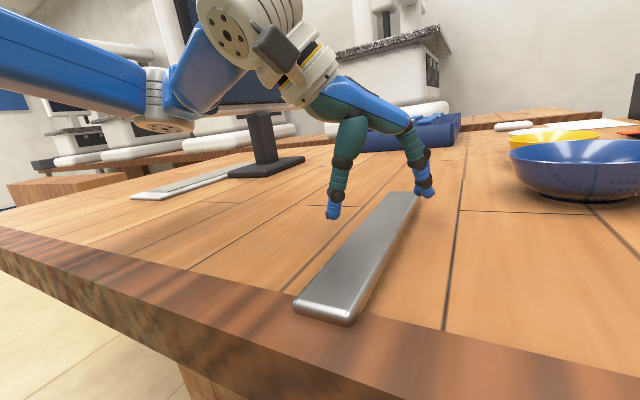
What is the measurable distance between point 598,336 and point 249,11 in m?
0.310

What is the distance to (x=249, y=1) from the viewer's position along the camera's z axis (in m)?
0.203

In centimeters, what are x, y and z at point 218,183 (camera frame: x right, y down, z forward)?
(-29.7, -4.8, 78.4)

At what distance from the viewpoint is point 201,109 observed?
393mm

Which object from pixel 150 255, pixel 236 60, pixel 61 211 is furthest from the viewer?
pixel 61 211

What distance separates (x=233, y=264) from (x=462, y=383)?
234mm

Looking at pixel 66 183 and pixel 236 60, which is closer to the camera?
pixel 236 60

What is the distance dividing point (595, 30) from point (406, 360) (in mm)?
2380

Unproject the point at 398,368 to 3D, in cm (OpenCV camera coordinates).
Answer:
(4.3, 9.1, 14.5)

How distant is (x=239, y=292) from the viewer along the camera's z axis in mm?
234

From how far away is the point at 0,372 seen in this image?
126.0 centimetres

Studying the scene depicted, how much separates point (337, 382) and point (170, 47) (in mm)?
691

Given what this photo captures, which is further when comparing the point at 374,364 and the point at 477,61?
the point at 477,61

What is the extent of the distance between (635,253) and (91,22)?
5.557 metres

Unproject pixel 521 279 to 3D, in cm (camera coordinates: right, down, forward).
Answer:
(15.5, 6.1, 20.6)

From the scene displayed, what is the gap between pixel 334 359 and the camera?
0.512 feet

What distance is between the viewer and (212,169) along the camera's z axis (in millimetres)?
1114

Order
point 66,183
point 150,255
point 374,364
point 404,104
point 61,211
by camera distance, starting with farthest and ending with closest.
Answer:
point 66,183, point 404,104, point 61,211, point 150,255, point 374,364

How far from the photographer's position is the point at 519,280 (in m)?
0.205

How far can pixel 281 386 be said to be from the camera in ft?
0.587

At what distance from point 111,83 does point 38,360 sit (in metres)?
1.703

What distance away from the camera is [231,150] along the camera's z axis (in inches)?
81.20
